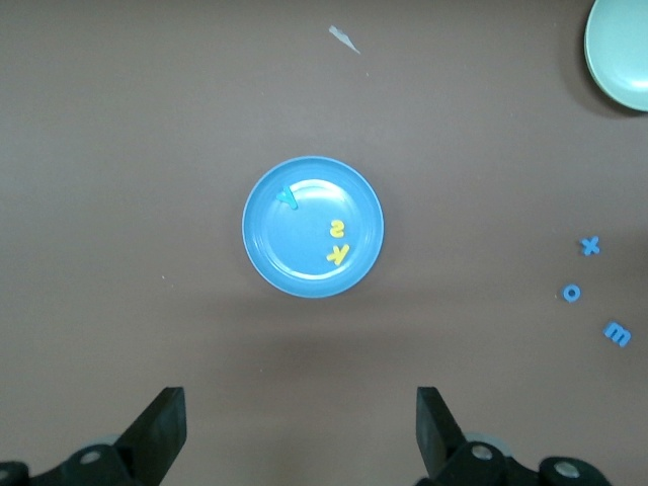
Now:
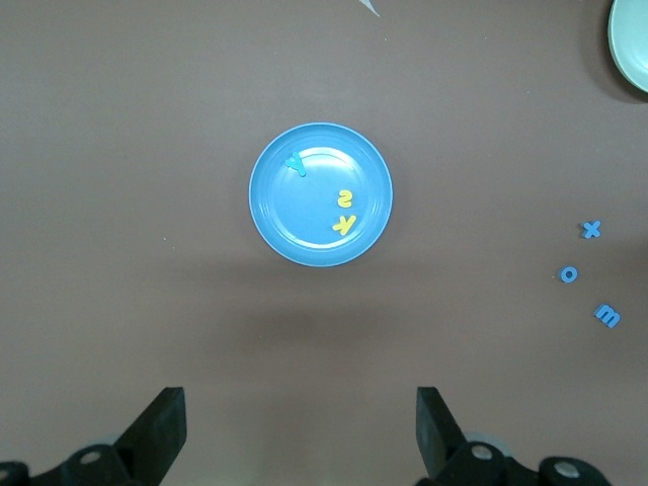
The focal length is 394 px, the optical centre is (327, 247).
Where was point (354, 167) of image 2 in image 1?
[345, 197]
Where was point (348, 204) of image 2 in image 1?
[341, 233]
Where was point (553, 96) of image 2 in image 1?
[537, 117]
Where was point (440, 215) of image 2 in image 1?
[434, 239]
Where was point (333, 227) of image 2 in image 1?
[327, 257]
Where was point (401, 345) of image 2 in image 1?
[404, 374]
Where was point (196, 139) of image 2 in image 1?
[191, 179]
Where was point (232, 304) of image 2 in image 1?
[231, 339]
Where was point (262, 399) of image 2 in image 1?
[266, 435]
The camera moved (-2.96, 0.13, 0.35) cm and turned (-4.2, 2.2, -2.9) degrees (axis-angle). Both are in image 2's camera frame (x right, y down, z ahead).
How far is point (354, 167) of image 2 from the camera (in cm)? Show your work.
In image 1: (345, 197)
Lens distortion: small
Without the rotation = (345, 197) rotated by (4.2, -2.2, 2.9) degrees = (333, 168)
Parallax in x = 333 - 354 = -21 px
Pixels from centre = 333 - 327 = 6 px
Depth = (focal length * move right - pixels from centre * move ahead) / parallax = (394 * (-2.96) - 6 * 0.35) / (-21) = (-1166.24 - 2.1) / (-21) = -1168.34 / (-21) = 55.6 cm
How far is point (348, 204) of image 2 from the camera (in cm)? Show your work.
In image 1: (341, 233)
Lens distortion: small
Without the rotation = (341, 233) rotated by (4.2, -2.2, 2.9) degrees = (327, 204)
Parallax in x = 327 - 348 = -21 px
Pixels from centre = 327 - 327 = 0 px
Depth = (focal length * move right - pixels from centre * move ahead) / parallax = (394 * (-2.96) - 0 * 0.35) / (-21) = (-1166.24 - 0) / (-21) = -1166.24 / (-21) = 55.5 cm
